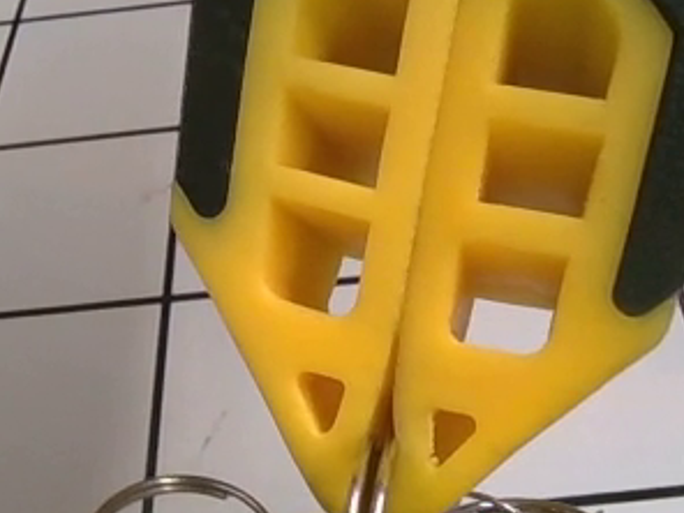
**Find the distance between pixel [655, 28] and the camera. I need it in centimeters.**
8.3 centimeters

**So how far is pixel [17, 58] from pixel [287, 243]? I need it in centimeters.**
42.6 centimeters

**Could you estimate how far pixel [142, 160] is from the camera? I need it in centimeters.**
42.2 centimeters

